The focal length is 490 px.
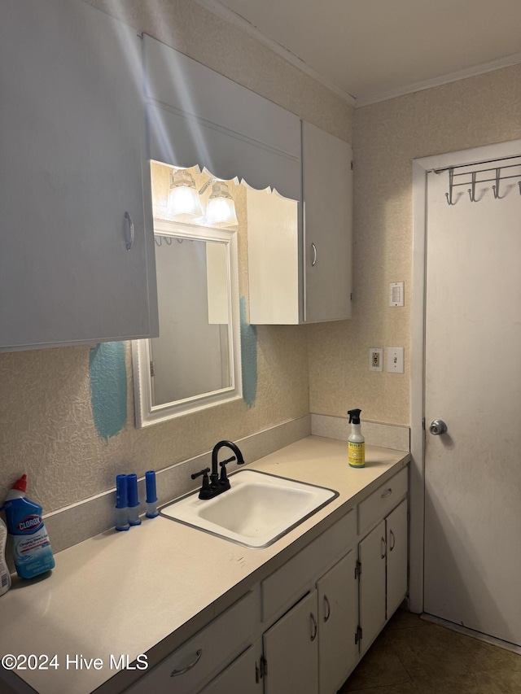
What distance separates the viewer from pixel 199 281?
1.96 meters

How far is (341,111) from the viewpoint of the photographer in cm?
233

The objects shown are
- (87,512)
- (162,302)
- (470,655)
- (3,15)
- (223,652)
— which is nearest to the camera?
(3,15)

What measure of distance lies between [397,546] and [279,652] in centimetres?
99

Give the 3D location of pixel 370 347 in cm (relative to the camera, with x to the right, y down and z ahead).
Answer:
(55, 0, 245)

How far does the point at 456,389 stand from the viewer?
2.22 meters

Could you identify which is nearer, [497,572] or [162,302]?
[162,302]

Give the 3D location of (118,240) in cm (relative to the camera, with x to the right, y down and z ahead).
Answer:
(-36, -27, 126)

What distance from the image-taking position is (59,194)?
1.12 metres

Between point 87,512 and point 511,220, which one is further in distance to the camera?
point 511,220

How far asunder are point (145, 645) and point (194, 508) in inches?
26.8

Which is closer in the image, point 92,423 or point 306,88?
point 92,423

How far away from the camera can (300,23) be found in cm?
175

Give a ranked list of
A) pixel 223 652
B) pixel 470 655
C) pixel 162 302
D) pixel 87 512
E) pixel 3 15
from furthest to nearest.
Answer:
pixel 470 655
pixel 162 302
pixel 87 512
pixel 223 652
pixel 3 15

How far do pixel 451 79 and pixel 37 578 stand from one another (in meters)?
2.42

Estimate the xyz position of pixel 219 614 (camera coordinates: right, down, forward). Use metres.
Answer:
(-0.10, 0.68, 1.24)

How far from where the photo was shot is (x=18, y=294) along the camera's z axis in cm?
106

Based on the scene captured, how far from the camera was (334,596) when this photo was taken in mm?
1769

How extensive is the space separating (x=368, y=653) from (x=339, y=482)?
2.76 feet

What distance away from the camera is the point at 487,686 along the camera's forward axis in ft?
6.42

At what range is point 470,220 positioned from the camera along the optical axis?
2131 mm

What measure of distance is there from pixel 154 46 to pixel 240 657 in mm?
1702

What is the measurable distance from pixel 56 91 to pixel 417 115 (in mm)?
1701
